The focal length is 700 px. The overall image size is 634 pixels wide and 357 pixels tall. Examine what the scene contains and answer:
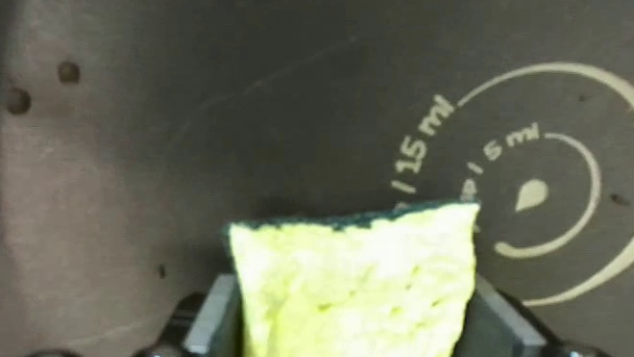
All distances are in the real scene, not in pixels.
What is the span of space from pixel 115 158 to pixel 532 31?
0.092 m

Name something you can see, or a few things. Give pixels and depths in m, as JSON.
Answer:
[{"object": "small yellow sponge", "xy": [361, 347], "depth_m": 0.150}]

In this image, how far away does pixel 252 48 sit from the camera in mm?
149

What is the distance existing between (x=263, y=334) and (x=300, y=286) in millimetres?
13

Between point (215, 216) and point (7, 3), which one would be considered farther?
point (215, 216)

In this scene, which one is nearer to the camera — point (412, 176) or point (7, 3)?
point (7, 3)

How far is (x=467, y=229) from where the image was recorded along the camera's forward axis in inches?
6.02

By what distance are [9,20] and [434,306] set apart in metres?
0.106

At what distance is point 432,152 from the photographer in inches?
6.38

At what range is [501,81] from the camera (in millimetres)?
159

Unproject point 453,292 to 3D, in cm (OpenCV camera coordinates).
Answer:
(2.8, 2.4, 15.2)

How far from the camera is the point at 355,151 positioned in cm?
16.0

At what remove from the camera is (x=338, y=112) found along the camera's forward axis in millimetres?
156

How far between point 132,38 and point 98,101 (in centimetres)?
1.5

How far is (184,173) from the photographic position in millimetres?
156

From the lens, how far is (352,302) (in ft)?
0.487

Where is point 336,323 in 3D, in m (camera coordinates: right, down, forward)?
(0.004, 0.031, 0.148)
